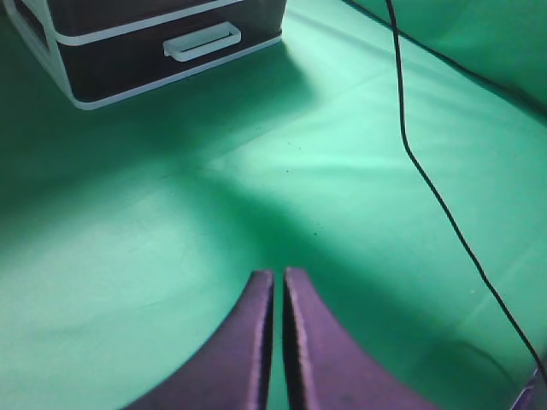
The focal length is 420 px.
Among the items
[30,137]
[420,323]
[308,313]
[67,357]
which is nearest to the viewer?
[308,313]

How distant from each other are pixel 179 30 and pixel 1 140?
0.804 feet

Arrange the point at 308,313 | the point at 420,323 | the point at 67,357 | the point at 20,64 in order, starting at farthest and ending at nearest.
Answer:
the point at 20,64 > the point at 420,323 > the point at 67,357 > the point at 308,313

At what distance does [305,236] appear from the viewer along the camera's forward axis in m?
0.472

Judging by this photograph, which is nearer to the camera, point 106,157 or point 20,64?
point 106,157

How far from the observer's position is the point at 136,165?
1.612 ft

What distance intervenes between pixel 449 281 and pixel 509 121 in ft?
1.113

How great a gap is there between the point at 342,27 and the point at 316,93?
19.9 centimetres

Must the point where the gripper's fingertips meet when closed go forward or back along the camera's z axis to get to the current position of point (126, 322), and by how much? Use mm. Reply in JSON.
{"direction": "forward", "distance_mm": 264}

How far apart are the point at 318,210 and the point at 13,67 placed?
1.424 feet

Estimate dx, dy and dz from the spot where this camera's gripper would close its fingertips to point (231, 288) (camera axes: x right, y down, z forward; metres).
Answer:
(-0.045, 0.066, 0.300)

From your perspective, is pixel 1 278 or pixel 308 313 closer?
pixel 308 313

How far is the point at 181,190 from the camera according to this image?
0.481 meters

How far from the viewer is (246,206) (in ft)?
1.586

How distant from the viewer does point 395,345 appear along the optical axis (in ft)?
1.357

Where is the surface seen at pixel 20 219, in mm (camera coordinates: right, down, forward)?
(-255, 28, 426)

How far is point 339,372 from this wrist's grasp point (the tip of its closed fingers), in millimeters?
51

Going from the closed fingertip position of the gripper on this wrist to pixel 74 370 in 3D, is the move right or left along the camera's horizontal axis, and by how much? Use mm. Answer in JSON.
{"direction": "left", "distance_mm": 168}

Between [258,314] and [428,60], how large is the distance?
742mm

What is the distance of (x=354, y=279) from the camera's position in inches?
17.71

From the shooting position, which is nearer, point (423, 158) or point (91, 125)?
point (91, 125)

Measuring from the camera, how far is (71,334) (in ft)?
1.215

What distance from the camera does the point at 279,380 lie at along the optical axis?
37.7cm

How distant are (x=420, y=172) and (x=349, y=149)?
0.324 feet

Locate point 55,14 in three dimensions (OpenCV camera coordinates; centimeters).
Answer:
(-21.9, -17.8, 42.6)

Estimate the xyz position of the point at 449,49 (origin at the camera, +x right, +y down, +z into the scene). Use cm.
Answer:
(29.9, -24.0, 71.8)

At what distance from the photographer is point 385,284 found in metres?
0.453
